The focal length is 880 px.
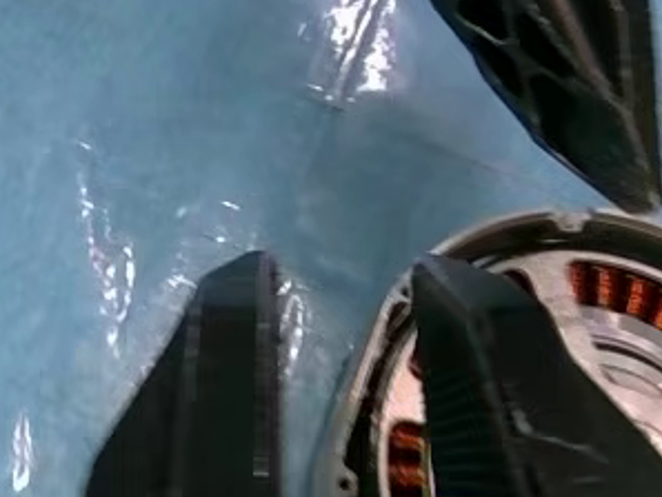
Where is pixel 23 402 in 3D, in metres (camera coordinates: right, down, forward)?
(-0.059, 0.030, 0.165)

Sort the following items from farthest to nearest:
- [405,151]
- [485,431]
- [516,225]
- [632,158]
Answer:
[405,151] > [516,225] > [632,158] > [485,431]

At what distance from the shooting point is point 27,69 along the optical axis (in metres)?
0.189

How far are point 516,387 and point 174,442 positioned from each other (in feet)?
0.094

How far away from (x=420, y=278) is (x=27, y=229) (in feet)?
0.349

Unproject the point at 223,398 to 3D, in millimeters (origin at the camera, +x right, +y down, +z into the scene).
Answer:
(-9, 13, 74)

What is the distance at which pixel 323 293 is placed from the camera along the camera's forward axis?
0.186m

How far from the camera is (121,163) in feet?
0.610

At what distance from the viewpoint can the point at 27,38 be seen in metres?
0.191

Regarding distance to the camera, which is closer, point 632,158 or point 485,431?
point 485,431

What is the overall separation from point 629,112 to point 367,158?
0.292 ft

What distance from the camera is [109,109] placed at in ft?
0.622

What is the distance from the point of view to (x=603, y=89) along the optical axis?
114 mm

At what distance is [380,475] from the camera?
0.130m

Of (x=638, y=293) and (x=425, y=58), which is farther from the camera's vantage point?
(x=425, y=58)

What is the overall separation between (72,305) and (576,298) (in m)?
0.095

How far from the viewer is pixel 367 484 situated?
0.435 ft

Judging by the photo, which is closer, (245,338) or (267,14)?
(245,338)

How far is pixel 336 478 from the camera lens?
5.22 inches

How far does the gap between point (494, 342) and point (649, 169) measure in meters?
0.050

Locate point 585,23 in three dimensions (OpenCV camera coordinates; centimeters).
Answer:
(3.2, -2.8, 11.3)

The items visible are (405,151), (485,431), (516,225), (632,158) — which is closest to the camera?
(485,431)

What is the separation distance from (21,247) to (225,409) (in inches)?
4.56
